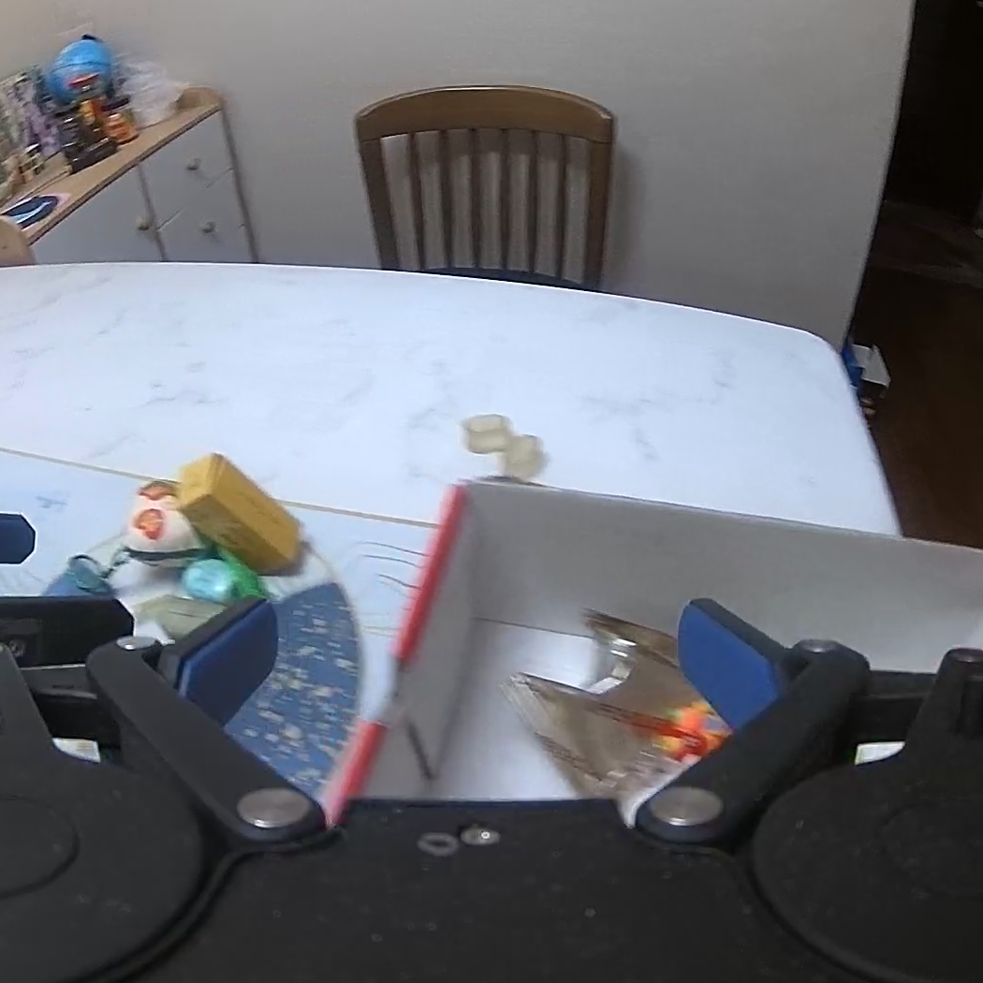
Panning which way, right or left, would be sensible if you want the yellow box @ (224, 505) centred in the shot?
left
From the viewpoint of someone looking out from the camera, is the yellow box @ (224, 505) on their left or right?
left
